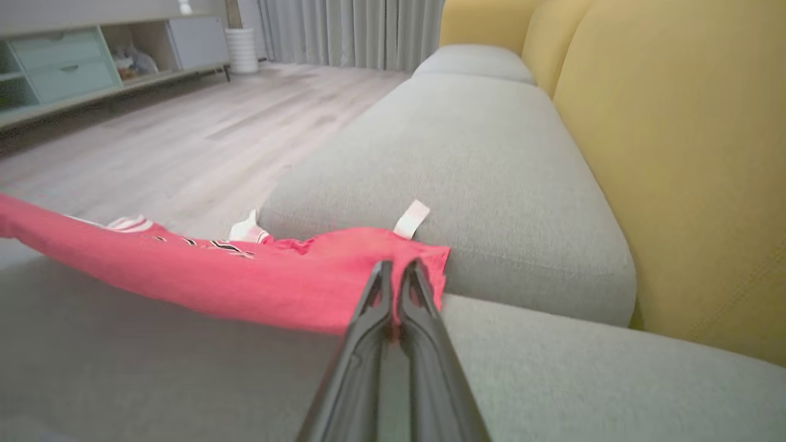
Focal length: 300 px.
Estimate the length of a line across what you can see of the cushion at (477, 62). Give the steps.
True size ≈ 51.1 cm
Edge pixels: (427, 58), (525, 66)
Size in the image = √((525 − 427)² + (66 − 58)²) = 98 px
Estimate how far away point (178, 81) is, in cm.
248.8
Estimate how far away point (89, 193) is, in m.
1.080
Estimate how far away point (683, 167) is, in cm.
38.8
